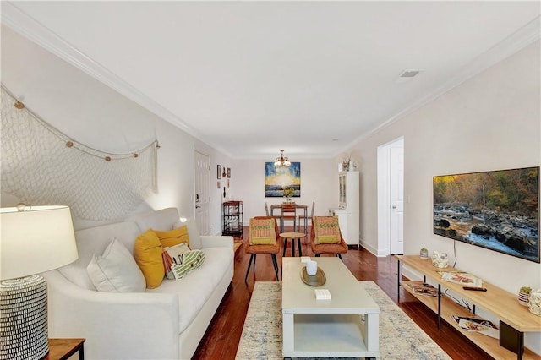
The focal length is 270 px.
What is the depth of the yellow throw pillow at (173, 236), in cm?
286.7
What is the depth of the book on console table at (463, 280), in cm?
232.6
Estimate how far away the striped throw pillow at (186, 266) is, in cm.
263.7
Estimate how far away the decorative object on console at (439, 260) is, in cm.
272.9
